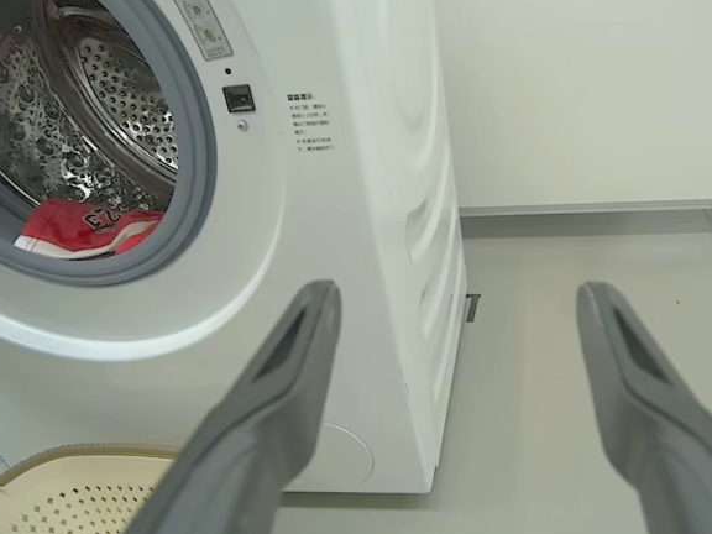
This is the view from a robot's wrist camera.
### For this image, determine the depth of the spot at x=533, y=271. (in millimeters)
About 1096 millimetres.

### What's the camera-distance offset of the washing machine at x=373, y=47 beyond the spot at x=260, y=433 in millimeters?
427 millimetres, approximately.

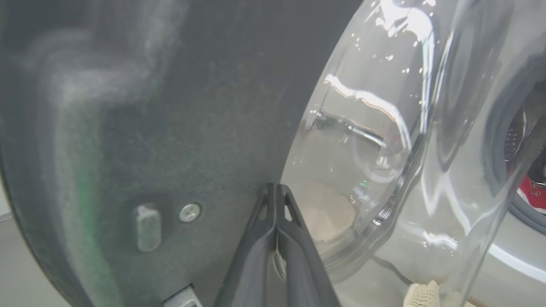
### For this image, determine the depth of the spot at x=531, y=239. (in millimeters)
About 361 millimetres.

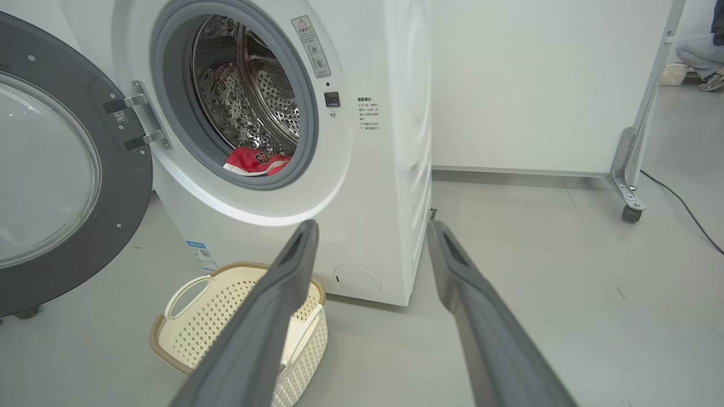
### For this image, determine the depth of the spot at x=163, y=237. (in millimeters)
About 1060 millimetres.

